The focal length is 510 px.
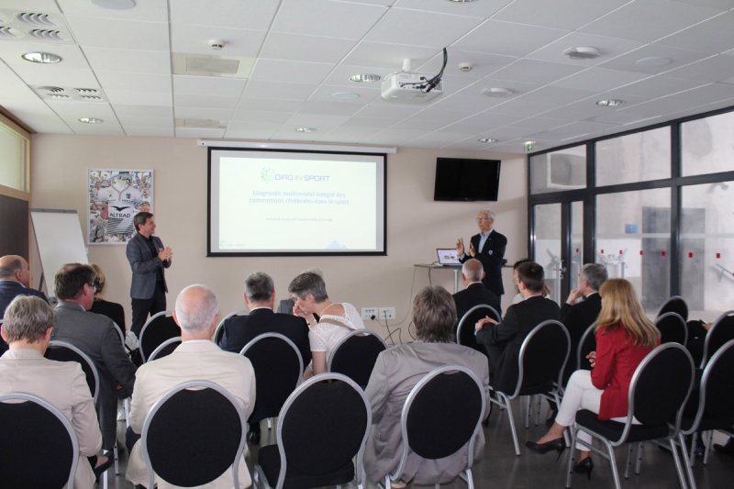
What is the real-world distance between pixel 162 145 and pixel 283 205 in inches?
69.5

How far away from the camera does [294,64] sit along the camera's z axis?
4.05m

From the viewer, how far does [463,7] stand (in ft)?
9.97

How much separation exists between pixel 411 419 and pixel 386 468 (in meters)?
0.31

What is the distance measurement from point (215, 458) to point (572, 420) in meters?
2.28

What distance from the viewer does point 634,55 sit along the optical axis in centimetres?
382

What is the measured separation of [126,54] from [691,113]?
5.50 meters

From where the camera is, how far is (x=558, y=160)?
7.69m

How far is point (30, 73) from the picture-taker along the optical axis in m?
4.19

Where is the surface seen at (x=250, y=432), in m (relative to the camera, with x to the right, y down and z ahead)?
(-0.82, 1.33, 3.64)

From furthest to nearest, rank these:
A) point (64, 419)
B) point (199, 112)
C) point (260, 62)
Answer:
1. point (199, 112)
2. point (260, 62)
3. point (64, 419)

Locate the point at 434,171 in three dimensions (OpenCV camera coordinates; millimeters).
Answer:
(1038, -1130, 7914)

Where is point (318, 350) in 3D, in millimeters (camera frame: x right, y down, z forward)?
(-287, 629, 3062)

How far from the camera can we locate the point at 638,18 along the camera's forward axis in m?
3.19

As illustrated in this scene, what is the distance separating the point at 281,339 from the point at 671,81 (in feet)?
12.9

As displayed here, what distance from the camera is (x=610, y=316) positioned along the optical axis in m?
2.86

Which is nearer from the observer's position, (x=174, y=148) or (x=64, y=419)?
(x=64, y=419)

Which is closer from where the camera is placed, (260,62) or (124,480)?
(124,480)

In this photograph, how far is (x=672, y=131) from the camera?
5.81m

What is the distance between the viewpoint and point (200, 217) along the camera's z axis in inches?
274

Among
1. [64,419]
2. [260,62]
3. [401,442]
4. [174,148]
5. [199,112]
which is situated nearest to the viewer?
[64,419]

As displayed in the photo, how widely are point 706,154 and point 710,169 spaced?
0.17 metres

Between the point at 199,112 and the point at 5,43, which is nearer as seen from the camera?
the point at 5,43
